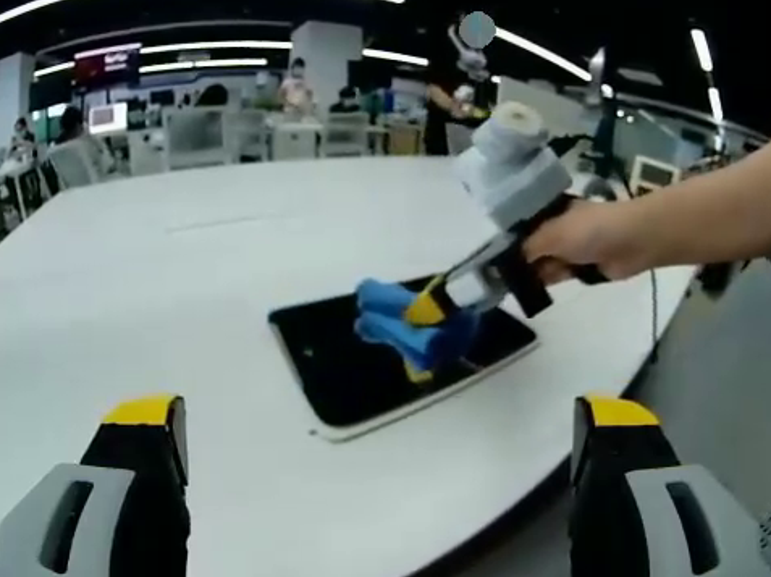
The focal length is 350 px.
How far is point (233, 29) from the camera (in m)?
4.016
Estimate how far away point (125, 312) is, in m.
0.305
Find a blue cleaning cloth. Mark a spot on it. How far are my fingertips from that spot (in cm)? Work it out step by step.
Where the fingertips would meet: at (365, 380), depth ~ 12.4 cm
Blue cleaning cloth: at (425, 346), depth ~ 28.0 cm
Ahead = object depth - fingertip depth = 28.0 - 12.4 = 15.6 cm
Right of the fingertips ~ 4.8 cm
Down from the fingertips ~ 3.3 cm
Total distance = sqrt(ahead**2 + right**2 + down**2) = sqrt(15.6**2 + 4.8**2 + 3.3**2) = 16.7 cm
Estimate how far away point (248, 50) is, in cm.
426.0
